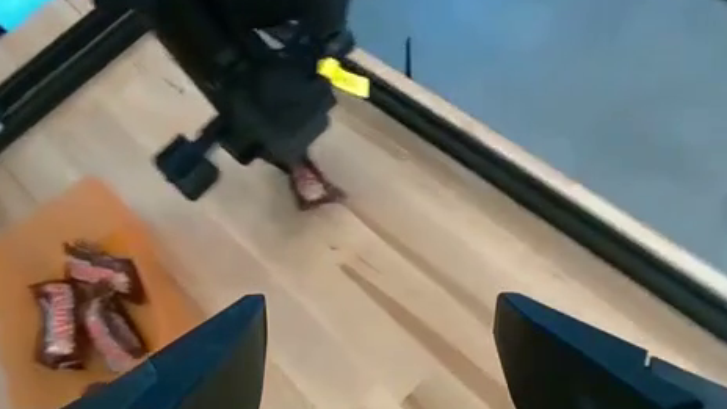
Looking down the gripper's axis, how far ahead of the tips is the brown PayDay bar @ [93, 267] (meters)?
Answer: 0.312
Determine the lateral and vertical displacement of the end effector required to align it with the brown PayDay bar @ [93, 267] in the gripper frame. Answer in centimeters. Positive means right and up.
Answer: [-23.1, -13.2]
